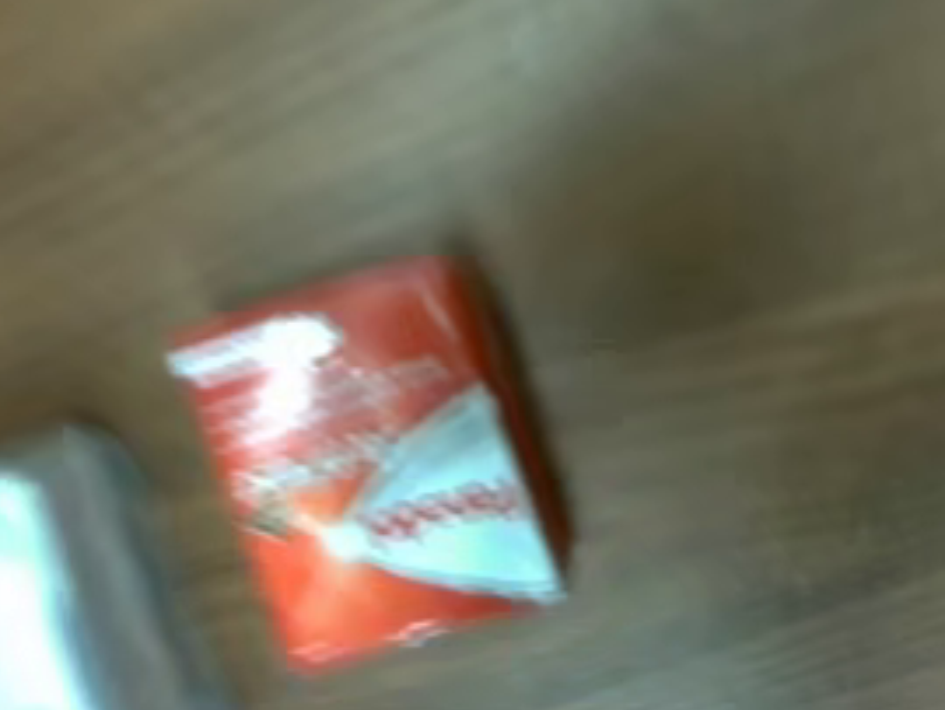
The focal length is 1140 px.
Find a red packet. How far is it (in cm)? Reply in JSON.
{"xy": [351, 393], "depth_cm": 26.5}
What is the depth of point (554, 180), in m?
0.28
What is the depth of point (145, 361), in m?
0.30
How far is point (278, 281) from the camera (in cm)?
29.5
